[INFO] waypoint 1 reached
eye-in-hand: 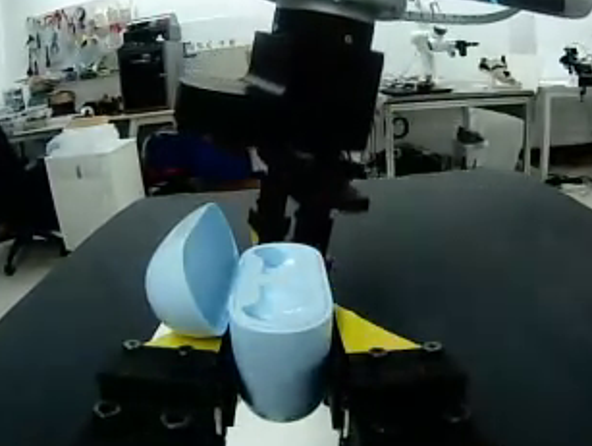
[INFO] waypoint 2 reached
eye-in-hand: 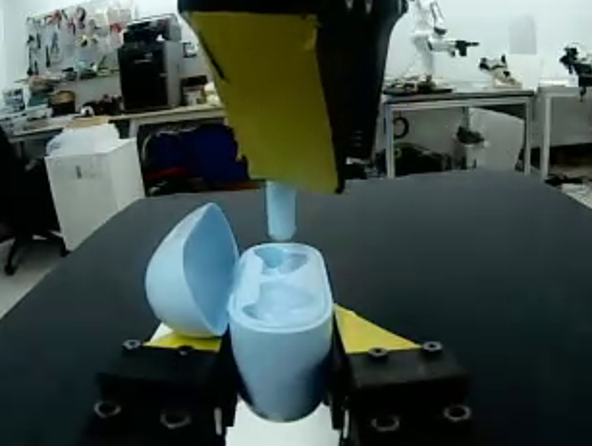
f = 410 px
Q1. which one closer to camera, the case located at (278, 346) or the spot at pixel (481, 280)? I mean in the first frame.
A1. the case located at (278, 346)

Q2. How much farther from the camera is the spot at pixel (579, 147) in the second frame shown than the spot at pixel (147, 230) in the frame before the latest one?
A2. 250.9 cm

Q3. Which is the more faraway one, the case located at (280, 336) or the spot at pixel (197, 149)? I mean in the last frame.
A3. the spot at pixel (197, 149)

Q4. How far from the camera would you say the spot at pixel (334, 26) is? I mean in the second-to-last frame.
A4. approx. 20.1 cm

